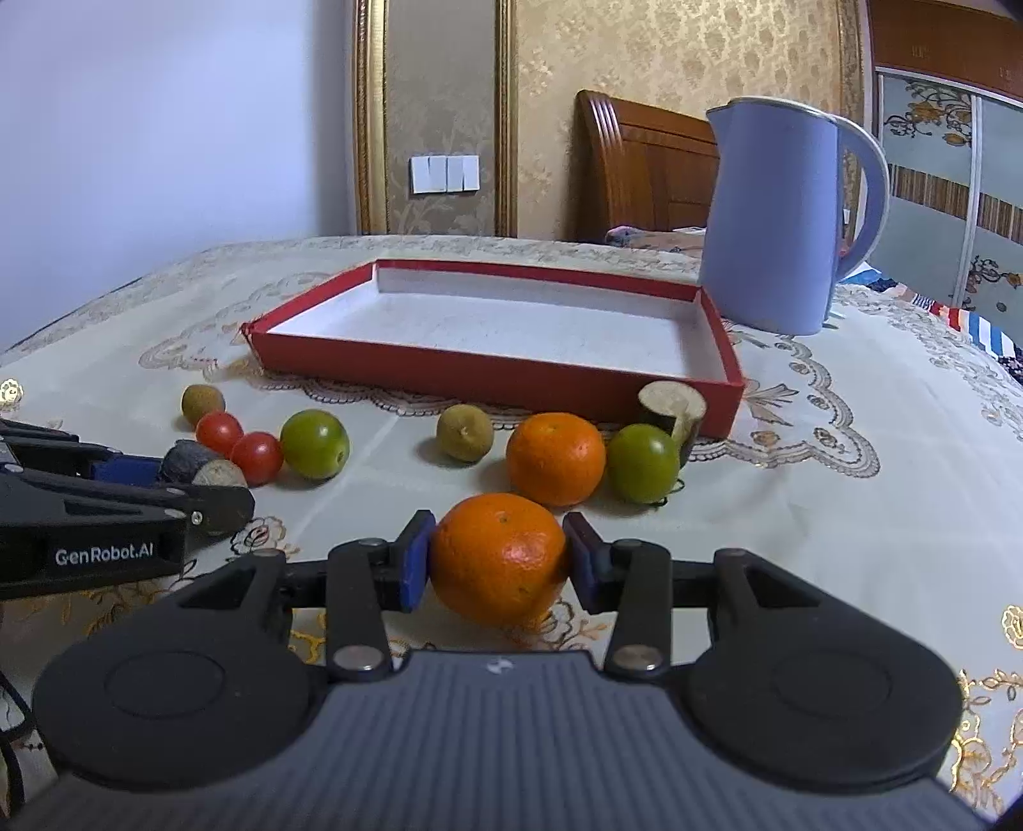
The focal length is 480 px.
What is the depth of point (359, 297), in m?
0.44
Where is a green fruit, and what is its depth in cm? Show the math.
Position in the image: (314, 440)
Edge pixels: (304, 410), (326, 478)
Span in the image = √((326 − 304)² + (478 − 410)²) = 71 px
Real span ≈ 3.3 cm
Depth = focal length × real span / span in the image = 480 × 3.3 / 71 = 22.3 cm
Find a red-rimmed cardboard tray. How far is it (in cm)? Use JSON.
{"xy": [534, 339], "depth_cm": 36.4}
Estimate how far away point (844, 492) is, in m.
0.20
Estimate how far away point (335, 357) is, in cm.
28.8
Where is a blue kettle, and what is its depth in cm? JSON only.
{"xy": [772, 266], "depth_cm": 39.2}
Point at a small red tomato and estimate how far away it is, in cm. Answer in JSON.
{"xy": [257, 454], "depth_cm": 20.8}
